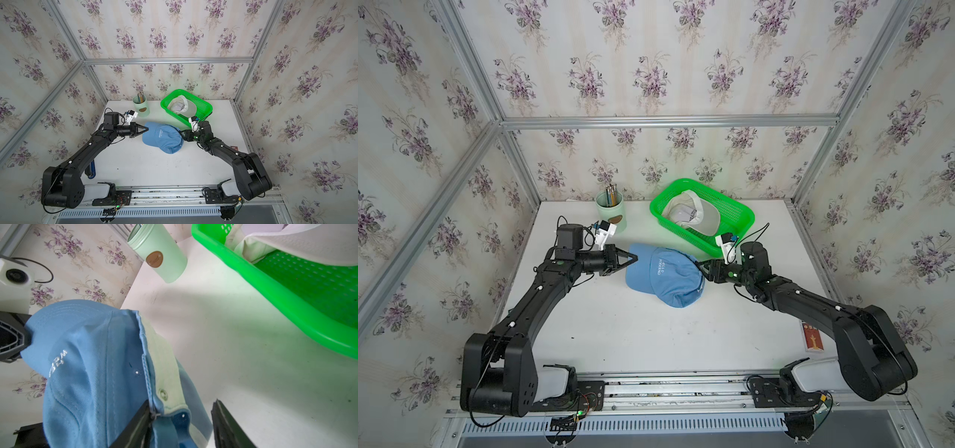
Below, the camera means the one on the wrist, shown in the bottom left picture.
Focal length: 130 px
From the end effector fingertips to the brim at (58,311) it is 213 millimeters.
